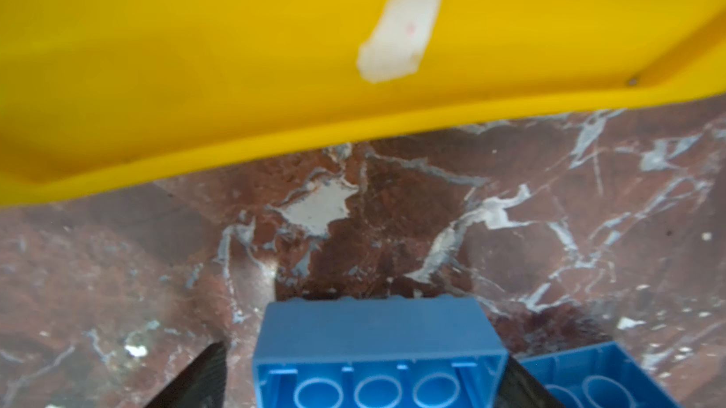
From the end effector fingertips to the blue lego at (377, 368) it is 2 cm.
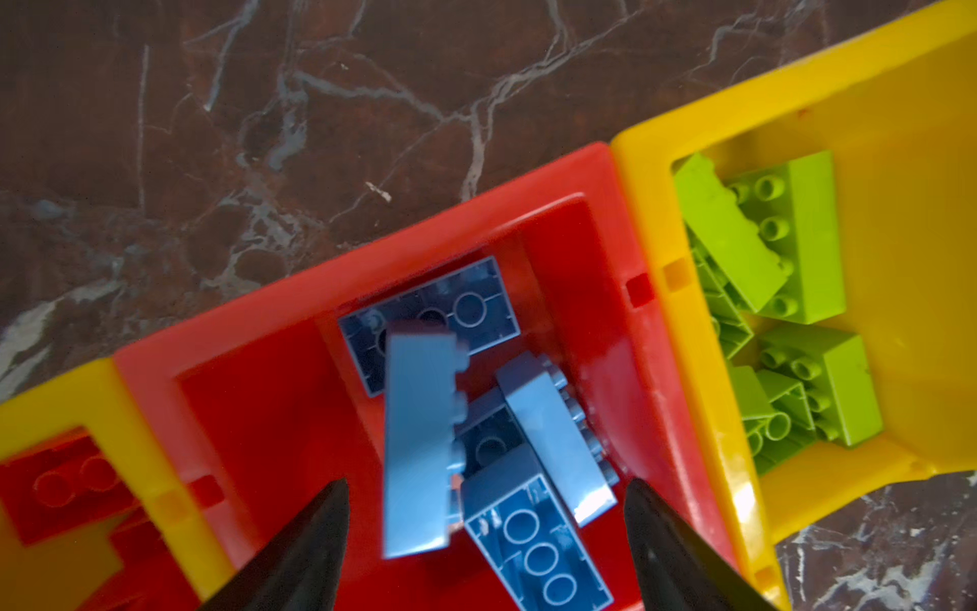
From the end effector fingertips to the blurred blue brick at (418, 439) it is 3 cm.
